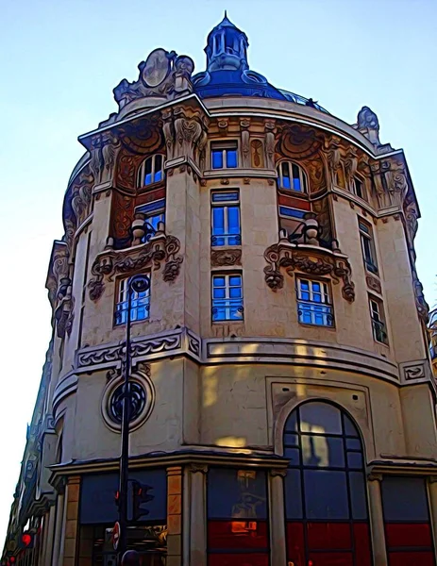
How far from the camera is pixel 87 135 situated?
25000 mm

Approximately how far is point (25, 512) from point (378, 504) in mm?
24288

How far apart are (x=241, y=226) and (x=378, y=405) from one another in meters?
7.81

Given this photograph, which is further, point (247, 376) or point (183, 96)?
point (183, 96)

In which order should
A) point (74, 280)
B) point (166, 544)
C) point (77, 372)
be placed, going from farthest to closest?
1. point (74, 280)
2. point (77, 372)
3. point (166, 544)

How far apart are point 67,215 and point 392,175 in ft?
48.0

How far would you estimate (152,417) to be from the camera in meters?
18.6

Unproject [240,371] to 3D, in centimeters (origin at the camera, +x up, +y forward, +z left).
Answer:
(-282, 1962, -69)

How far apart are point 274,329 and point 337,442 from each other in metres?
4.13

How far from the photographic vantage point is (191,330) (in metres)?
19.6

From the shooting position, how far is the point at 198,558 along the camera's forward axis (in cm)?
1631

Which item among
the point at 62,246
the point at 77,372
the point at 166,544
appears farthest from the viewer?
the point at 62,246

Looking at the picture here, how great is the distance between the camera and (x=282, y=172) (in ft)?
80.7

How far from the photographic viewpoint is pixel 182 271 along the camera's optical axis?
20.4 m

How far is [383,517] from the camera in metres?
18.7

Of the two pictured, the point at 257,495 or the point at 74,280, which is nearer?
the point at 257,495

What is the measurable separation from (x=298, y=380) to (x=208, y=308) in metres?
3.83

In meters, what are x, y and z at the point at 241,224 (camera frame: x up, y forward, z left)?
(2.10, 22.27, -0.82)

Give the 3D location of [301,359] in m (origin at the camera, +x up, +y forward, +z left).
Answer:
(-2.51, 20.08, -2.71)

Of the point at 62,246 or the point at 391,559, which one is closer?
the point at 391,559

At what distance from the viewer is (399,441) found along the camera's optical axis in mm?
20938

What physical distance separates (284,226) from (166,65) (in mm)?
8511

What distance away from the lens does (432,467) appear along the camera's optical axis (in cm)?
1950
